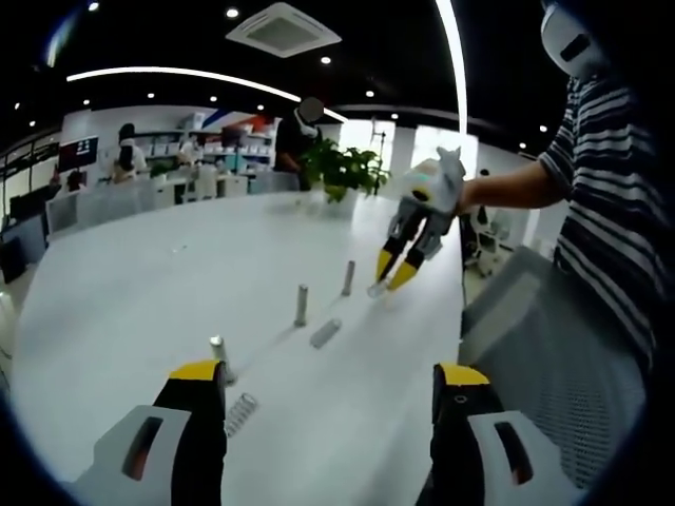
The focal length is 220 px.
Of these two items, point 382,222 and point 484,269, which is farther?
point 484,269

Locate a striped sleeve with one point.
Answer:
[559,156]

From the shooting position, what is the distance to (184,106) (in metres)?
3.086

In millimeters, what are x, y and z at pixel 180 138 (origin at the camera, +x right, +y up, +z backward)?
(-3213, 2594, -3360)

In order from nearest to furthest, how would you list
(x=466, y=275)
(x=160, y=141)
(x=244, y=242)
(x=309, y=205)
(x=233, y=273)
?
(x=233, y=273), (x=244, y=242), (x=309, y=205), (x=466, y=275), (x=160, y=141)

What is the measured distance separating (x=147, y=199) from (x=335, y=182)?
3.023 ft

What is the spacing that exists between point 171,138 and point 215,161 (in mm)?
1347

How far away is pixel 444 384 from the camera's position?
7.9 centimetres

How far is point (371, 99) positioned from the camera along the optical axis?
3989 mm

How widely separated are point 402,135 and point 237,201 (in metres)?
4.851

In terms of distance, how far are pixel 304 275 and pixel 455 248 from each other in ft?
2.017

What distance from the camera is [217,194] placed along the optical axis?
8.624 ft

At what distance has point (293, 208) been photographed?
99.6 centimetres

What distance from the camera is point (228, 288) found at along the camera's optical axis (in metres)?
0.338

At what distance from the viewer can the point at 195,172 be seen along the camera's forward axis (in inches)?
86.42

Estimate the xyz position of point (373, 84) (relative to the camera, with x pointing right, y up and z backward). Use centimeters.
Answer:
(80.1, 348.5, -333.2)

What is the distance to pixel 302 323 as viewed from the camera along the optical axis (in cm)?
28.3

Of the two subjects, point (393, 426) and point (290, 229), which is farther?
point (290, 229)
